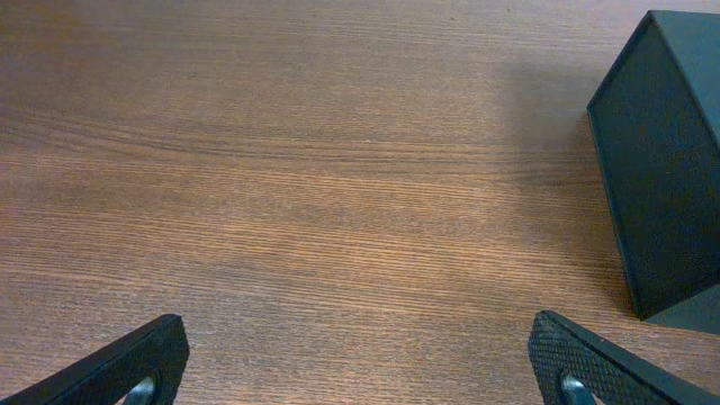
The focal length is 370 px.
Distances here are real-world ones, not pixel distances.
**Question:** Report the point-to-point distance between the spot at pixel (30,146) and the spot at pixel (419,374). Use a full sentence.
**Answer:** The distance from the spot at pixel (30,146) to the spot at pixel (419,374) is 337 mm.

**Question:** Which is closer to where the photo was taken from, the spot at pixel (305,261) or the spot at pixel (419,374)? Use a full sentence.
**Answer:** Looking at the spot at pixel (305,261) and the spot at pixel (419,374), what sits nearer the lens is the spot at pixel (419,374).

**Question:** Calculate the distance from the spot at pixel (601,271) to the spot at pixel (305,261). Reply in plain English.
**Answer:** Straight-line distance, the spot at pixel (601,271) to the spot at pixel (305,261): 183 mm.

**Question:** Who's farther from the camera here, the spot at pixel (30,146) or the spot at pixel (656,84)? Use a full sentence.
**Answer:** For the spot at pixel (30,146) versus the spot at pixel (656,84), the deeper object is the spot at pixel (30,146).

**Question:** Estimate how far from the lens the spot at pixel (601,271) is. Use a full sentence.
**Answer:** Measured from the camera, the spot at pixel (601,271) is 224 mm away.

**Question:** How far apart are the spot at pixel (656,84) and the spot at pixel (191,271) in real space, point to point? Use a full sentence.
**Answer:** The real-world distance between the spot at pixel (656,84) and the spot at pixel (191,271) is approximately 305 mm.

